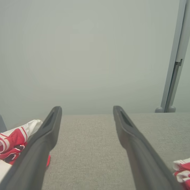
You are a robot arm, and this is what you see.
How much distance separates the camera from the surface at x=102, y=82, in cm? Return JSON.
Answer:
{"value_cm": 68.9}
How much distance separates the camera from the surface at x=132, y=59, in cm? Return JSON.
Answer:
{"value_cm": 65.0}
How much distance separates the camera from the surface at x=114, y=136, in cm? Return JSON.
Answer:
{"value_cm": 33.7}
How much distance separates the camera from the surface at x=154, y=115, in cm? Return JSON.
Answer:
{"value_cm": 44.0}
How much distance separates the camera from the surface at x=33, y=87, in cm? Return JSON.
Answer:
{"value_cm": 68.9}
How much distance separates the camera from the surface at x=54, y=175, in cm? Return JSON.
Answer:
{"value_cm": 23.7}
